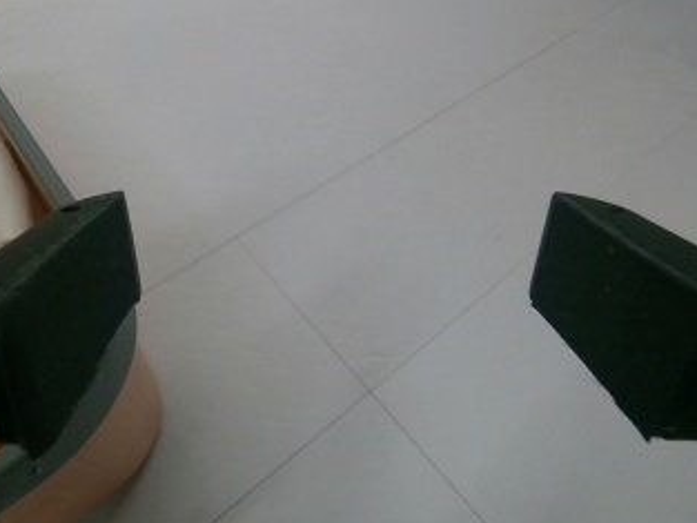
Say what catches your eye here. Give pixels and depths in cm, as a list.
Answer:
- basket [121, 423]: 13.7 cm

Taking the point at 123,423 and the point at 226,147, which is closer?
the point at 123,423

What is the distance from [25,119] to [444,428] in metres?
0.261

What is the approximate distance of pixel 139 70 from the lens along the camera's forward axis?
275mm

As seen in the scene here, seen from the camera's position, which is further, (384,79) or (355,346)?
(384,79)

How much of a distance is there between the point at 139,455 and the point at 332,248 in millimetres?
117

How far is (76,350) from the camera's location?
73mm

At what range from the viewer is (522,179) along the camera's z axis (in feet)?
0.853

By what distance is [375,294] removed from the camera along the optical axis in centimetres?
21.3

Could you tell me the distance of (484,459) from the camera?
7.16 inches

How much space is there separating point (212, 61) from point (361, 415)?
0.225 m

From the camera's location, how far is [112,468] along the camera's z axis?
145 mm

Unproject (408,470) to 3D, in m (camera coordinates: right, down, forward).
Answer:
(0.021, 0.075, 0.176)

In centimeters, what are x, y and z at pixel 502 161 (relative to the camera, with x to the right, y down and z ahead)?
(8.1, -5.3, 26.6)

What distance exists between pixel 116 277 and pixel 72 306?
1.4cm

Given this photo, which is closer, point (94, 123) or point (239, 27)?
point (94, 123)

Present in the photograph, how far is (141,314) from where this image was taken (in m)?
0.194

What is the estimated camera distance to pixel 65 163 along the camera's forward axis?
0.231 m
